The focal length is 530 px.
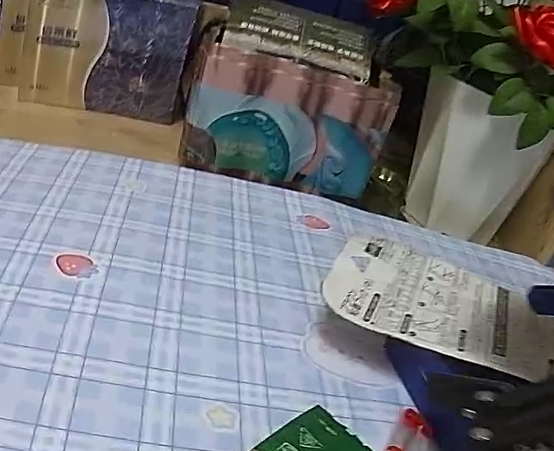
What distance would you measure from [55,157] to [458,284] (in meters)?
0.359

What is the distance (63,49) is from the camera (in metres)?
0.605

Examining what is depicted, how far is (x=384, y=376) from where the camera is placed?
1.062ft

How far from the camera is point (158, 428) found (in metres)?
0.238

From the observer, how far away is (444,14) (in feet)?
1.618

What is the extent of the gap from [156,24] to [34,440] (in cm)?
52.0

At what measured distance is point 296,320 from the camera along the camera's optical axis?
0.347 meters

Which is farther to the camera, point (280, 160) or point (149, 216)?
point (280, 160)

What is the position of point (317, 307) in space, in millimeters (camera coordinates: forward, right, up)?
(367, 29, -58)

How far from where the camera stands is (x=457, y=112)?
54.7 cm

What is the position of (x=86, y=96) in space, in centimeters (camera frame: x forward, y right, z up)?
(63.7, -24.0, 17.5)

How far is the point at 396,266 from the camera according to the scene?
1.122 ft

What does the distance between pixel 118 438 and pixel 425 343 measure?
17.0 centimetres

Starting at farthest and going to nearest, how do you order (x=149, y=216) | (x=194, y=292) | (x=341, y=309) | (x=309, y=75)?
1. (x=309, y=75)
2. (x=149, y=216)
3. (x=194, y=292)
4. (x=341, y=309)

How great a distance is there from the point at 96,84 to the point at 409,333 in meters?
0.521

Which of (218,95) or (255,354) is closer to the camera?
(255,354)

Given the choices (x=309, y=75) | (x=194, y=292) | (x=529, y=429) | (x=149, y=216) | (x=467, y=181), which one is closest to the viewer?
(x=529, y=429)

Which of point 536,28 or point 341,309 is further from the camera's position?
point 536,28

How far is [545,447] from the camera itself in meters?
0.169

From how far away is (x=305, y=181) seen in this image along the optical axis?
0.541 meters

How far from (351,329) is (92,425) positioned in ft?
0.631

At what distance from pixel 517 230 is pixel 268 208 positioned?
355 mm

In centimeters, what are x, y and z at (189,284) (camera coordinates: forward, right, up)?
(34.6, -5.9, -3.8)
